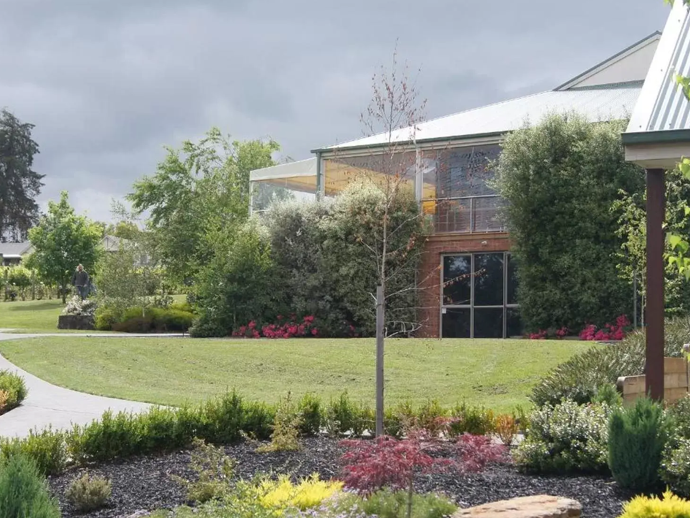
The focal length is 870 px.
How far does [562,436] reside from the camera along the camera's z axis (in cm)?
785

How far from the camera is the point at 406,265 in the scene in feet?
76.4

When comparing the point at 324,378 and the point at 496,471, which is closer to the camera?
the point at 496,471

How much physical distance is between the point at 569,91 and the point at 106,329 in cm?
1720

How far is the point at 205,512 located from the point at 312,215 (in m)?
18.7

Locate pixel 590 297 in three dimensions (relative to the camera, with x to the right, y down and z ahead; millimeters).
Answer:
(5741, 911, 20546)

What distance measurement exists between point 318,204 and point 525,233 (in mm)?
5975

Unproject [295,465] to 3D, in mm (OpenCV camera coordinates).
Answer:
(-461, 1939, 8080)

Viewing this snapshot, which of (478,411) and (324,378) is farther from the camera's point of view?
(324,378)

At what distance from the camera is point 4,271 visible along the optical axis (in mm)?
50054

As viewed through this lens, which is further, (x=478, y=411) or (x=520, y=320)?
(x=520, y=320)

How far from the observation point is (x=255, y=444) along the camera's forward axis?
949cm

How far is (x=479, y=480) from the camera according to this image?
7.32 m

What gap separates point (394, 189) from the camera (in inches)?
375

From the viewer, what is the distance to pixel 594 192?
20766 millimetres

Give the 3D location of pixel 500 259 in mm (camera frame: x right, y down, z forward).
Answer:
(4134, 32, 23317)

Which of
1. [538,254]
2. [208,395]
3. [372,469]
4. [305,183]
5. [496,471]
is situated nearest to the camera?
[372,469]

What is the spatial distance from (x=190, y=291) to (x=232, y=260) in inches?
356

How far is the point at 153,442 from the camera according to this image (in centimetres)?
927

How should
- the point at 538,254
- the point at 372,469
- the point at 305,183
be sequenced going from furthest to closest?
the point at 305,183, the point at 538,254, the point at 372,469

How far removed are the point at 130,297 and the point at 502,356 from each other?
1763 cm

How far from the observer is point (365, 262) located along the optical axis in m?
23.0

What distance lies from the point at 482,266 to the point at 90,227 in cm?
2823
